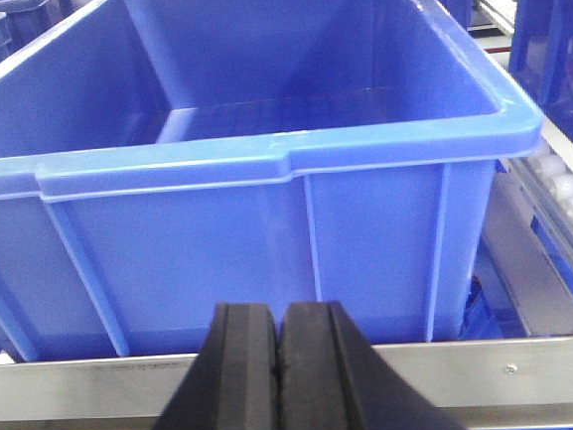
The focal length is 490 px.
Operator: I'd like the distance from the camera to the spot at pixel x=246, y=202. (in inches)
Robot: I'd say 10.0 inches.
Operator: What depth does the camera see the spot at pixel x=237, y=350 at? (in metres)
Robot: It's about 0.093 metres away.
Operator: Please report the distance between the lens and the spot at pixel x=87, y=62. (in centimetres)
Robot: Its depth is about 51.4 centimetres.
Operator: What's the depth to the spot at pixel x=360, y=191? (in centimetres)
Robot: The camera is 25.1 centimetres from the spot at pixel x=360, y=191.
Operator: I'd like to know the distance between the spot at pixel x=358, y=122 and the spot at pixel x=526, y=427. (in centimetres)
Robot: 37.5 centimetres or so.
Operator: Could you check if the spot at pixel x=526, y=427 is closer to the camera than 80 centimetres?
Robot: Yes
